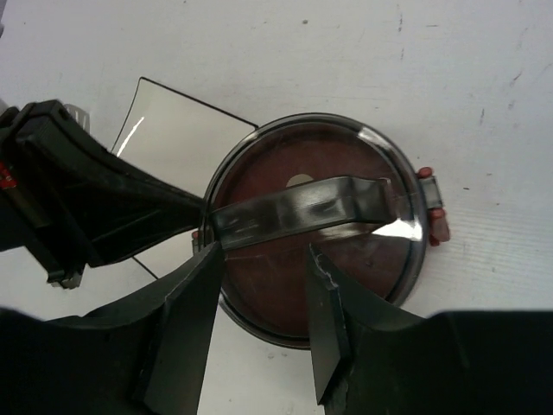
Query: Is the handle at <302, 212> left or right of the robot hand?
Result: Right.
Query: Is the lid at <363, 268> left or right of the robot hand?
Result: Right.
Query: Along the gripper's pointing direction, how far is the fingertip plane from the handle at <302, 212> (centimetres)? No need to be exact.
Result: 3 centimetres.
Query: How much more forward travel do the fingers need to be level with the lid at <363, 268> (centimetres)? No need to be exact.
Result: 2 centimetres.
